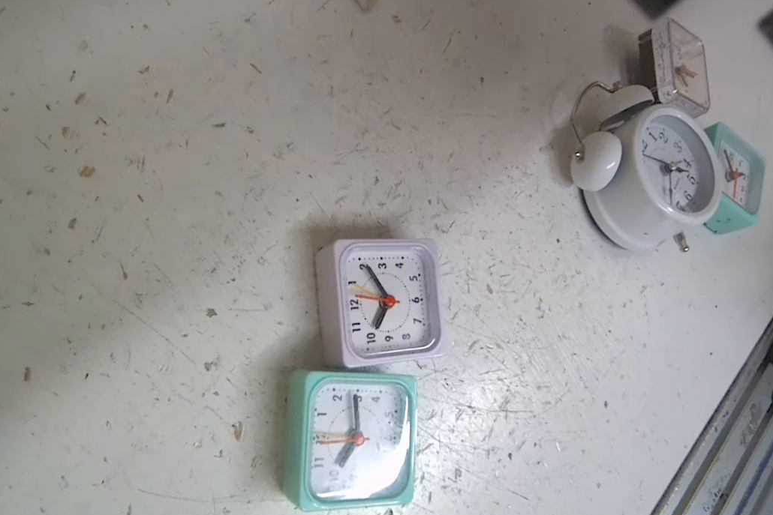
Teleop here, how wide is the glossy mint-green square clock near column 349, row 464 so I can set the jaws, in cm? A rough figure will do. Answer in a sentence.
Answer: The true width of the glossy mint-green square clock near column 349, row 464 is 6cm.
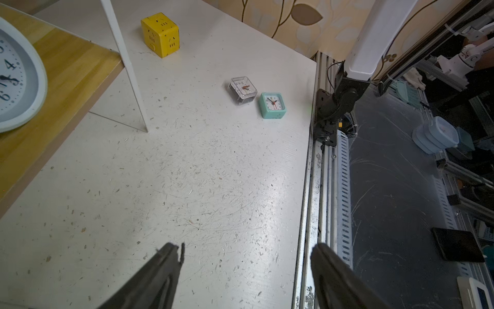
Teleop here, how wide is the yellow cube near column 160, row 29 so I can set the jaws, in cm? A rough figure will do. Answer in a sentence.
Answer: The true width of the yellow cube near column 160, row 29 is 9cm.
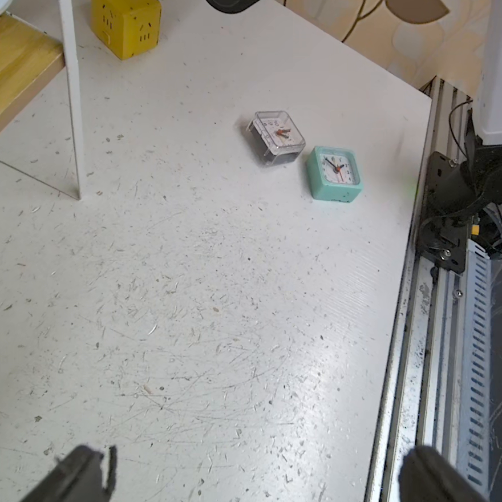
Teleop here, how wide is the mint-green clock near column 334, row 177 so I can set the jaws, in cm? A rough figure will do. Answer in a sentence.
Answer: The true width of the mint-green clock near column 334, row 177 is 7cm.
